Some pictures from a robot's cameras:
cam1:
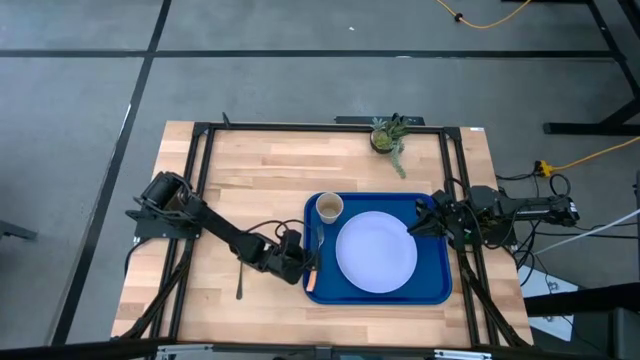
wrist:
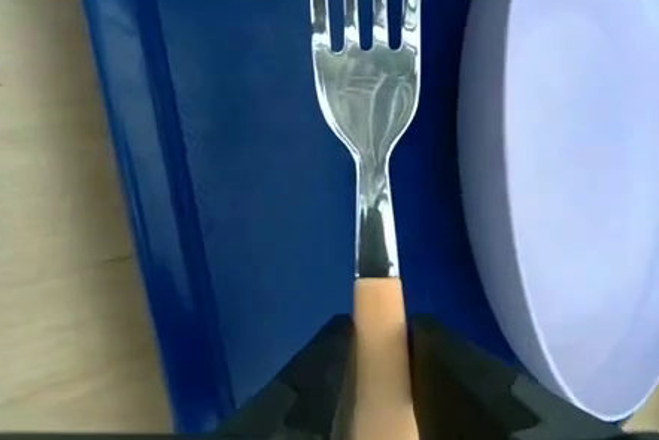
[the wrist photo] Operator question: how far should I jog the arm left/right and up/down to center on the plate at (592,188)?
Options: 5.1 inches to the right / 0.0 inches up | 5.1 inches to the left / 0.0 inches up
5.1 inches to the right / 0.0 inches up
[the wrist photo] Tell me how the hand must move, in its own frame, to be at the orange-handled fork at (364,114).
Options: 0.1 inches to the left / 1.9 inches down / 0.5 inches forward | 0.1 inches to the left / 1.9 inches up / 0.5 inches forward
0.1 inches to the left / 1.9 inches up / 0.5 inches forward
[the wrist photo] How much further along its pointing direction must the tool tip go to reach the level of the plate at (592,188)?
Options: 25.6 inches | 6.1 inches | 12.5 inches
6.1 inches
